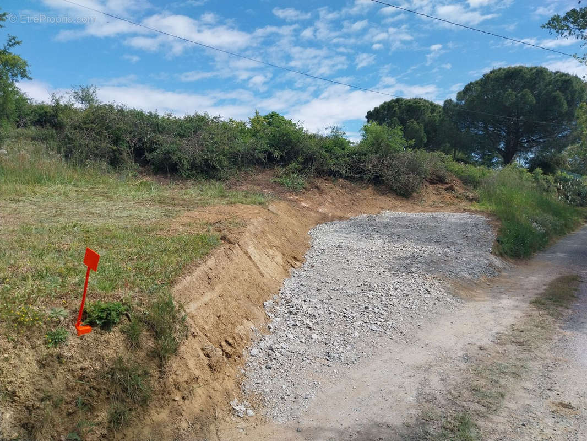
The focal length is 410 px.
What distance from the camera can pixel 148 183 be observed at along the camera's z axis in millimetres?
11672

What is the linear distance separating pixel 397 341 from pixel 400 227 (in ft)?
21.3

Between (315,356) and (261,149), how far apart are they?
439 inches

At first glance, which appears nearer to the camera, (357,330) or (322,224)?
(357,330)

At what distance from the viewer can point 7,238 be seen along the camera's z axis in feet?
17.2

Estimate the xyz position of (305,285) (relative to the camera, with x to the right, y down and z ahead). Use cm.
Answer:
(20, 107, 682)

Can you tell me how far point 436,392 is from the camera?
170 inches

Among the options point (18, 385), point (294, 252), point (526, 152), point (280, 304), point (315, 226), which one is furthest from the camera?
point (526, 152)

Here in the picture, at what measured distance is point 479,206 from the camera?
50.8 ft

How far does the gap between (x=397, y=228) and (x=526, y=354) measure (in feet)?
21.5

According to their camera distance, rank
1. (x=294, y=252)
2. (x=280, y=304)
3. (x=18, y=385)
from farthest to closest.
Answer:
1. (x=294, y=252)
2. (x=280, y=304)
3. (x=18, y=385)

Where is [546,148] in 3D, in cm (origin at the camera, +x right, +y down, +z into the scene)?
(1623, -464, 2658)

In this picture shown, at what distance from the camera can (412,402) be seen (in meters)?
4.17

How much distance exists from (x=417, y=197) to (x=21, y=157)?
45.0 feet

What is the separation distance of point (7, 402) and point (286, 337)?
2.95 meters

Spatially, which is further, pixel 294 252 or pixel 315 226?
pixel 315 226

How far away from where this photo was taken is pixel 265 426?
387 centimetres

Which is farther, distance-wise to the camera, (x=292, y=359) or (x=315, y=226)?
(x=315, y=226)

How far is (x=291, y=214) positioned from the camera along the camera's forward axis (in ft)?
36.7

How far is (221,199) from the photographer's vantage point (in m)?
10.3

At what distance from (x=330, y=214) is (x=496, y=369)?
8631 millimetres

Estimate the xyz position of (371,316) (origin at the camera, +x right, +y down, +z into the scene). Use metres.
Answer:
(1.13, 1.39, 5.99)

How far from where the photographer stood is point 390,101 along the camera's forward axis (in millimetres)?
33375
